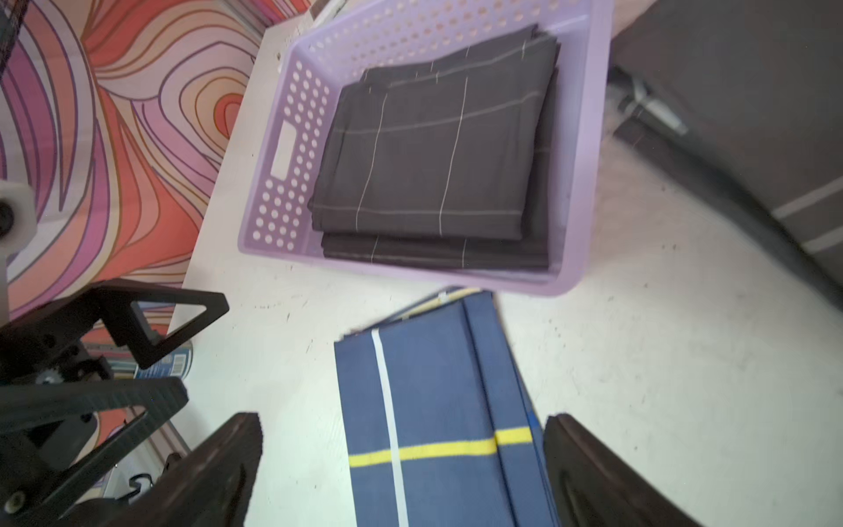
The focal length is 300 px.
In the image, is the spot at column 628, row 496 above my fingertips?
No.
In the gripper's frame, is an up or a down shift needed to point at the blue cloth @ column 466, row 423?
It's down.
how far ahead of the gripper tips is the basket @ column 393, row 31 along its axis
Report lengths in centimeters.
About 31.7 centimeters, forward only.
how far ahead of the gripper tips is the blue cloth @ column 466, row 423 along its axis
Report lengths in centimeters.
About 10.0 centimeters, forward only.
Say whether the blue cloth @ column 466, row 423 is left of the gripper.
No.
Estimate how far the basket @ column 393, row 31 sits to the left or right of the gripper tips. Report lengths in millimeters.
20 millimeters to the left, approximately.
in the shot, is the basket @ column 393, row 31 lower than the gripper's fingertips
No.
